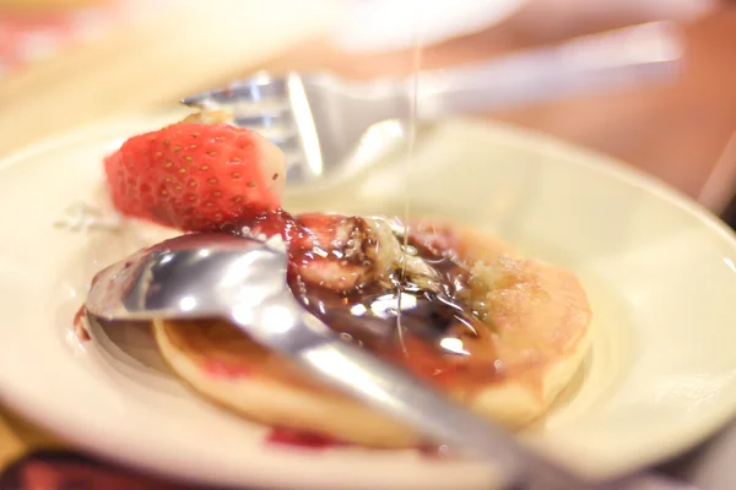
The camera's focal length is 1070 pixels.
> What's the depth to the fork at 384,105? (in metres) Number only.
0.272
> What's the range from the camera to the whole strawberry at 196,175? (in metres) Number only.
0.204
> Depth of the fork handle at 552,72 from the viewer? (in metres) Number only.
0.318
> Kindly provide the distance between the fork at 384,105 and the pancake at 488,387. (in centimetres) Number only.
10.2
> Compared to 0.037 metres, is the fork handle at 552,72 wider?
Nope
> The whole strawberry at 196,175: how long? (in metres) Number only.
0.034
